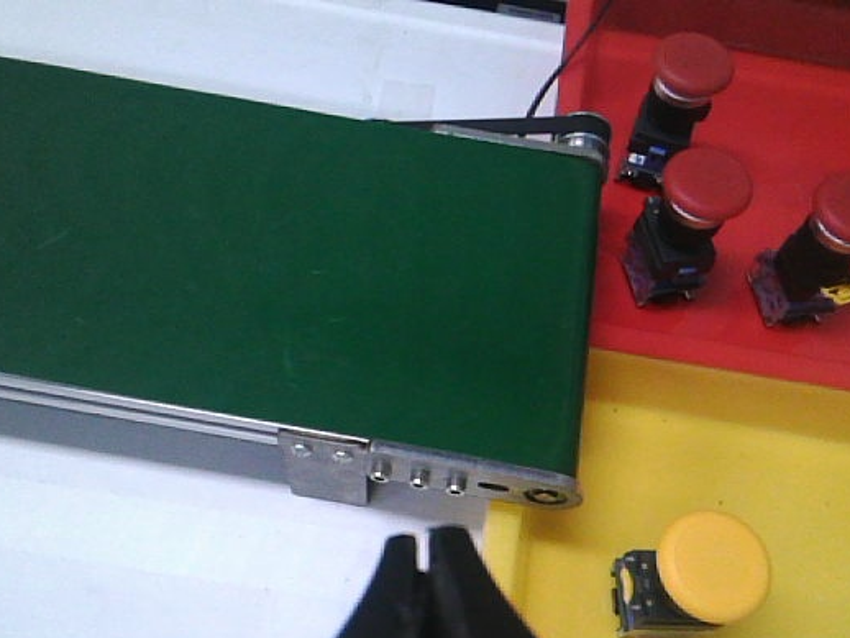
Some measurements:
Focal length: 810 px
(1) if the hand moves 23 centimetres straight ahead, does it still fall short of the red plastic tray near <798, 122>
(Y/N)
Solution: Y
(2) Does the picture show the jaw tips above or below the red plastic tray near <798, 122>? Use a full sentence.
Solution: In the picture, the jaw tips are below the red plastic tray near <798, 122>.
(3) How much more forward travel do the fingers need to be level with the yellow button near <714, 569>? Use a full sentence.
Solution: Counting only the direction the gripper points, the yellow button near <714, 569> is ahead of the jaw tips by 13.3 centimetres.
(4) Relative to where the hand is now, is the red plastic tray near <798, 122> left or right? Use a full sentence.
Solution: Horizontally, the red plastic tray near <798, 122> is offset from the gripper to the right.
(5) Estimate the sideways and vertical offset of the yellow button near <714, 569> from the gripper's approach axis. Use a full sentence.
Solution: Aligning the claw with the yellow button near <714, 569> in the gripper's own frame takes 9.4 centimetres to the right and 8.5 centimetres down.
